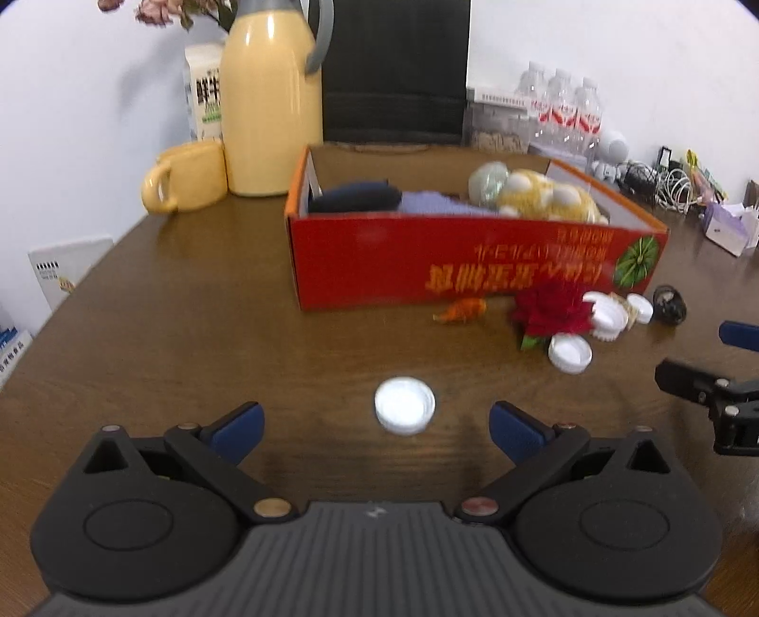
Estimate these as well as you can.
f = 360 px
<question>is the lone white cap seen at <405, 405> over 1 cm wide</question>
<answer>yes</answer>
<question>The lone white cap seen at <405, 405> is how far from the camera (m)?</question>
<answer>0.177 m</answer>
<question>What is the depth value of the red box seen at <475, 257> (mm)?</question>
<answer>228 mm</answer>
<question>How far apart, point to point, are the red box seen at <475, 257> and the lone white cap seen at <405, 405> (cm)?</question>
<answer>11.1 cm</answer>
